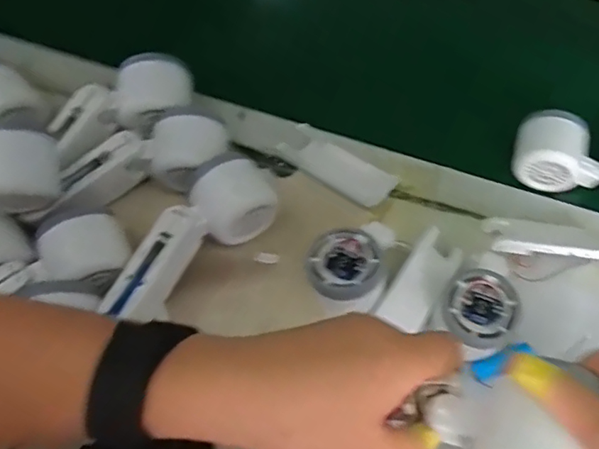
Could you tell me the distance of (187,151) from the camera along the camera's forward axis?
45.6 cm

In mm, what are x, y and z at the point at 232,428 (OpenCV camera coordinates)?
(-27, 86, 244)

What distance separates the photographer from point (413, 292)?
0.428m

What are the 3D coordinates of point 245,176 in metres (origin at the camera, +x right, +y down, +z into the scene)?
(-0.039, -0.036, 0.438)

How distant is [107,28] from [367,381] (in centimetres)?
85.2

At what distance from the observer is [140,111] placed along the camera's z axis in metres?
0.480

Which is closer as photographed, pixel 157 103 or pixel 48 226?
pixel 48 226

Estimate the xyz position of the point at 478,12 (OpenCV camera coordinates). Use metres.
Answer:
(0.270, -0.319, 0.815)

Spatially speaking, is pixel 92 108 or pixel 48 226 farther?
pixel 92 108

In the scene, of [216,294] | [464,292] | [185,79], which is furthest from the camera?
[185,79]

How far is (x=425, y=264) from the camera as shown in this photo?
434 millimetres

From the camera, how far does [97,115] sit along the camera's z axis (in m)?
0.484

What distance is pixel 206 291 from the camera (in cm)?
45.0

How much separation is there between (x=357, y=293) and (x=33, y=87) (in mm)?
340

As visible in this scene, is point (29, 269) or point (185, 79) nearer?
point (29, 269)

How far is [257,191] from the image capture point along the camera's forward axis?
1.451 ft

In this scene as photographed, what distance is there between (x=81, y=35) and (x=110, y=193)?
1.845 ft

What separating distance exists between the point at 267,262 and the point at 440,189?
0.164 meters

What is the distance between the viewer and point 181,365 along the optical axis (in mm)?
253

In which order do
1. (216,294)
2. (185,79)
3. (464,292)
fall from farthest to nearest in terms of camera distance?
(185,79)
(216,294)
(464,292)

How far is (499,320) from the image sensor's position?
388mm

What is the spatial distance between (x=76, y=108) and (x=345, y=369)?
342 millimetres

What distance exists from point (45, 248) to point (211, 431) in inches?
9.25
